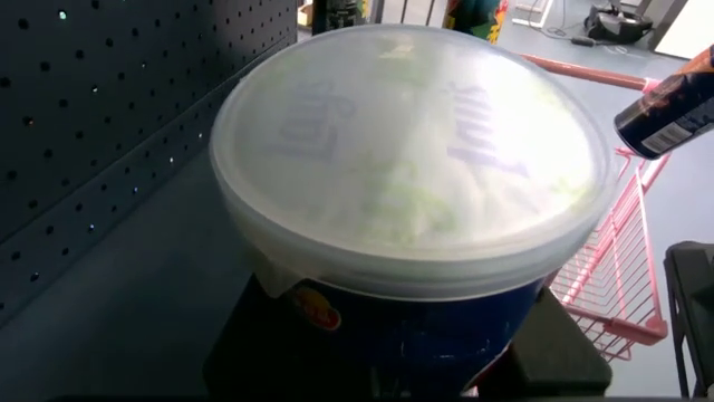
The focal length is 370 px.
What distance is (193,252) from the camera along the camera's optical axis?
11.62 inches

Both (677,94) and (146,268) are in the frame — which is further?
(677,94)

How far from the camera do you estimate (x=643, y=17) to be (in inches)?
157.77

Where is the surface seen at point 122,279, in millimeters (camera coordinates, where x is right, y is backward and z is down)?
(-175, -271, 51)

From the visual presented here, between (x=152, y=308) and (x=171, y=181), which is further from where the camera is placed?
(x=171, y=181)

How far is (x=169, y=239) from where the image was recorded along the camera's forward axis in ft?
0.998

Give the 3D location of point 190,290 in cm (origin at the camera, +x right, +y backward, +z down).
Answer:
(-12.2, -26.9, 5.9)

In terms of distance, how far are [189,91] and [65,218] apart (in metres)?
0.168

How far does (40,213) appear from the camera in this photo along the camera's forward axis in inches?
9.90

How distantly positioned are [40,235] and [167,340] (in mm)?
119

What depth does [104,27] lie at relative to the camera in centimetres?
26.4

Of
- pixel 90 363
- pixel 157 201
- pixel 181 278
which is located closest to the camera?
pixel 90 363

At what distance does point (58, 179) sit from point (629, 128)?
545 mm

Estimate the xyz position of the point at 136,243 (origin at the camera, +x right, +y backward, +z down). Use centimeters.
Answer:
(-18.0, -29.7, 2.6)

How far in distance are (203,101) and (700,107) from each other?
0.504m

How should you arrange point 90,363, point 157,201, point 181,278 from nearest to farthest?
point 90,363
point 181,278
point 157,201

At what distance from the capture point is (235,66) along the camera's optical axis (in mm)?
440

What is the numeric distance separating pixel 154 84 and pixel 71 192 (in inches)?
4.62

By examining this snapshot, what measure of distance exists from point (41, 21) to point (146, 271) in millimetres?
177

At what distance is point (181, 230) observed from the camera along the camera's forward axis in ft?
1.026

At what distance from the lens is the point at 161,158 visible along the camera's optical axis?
0.351m

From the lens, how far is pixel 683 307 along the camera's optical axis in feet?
1.490

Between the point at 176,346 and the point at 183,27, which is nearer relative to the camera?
the point at 176,346
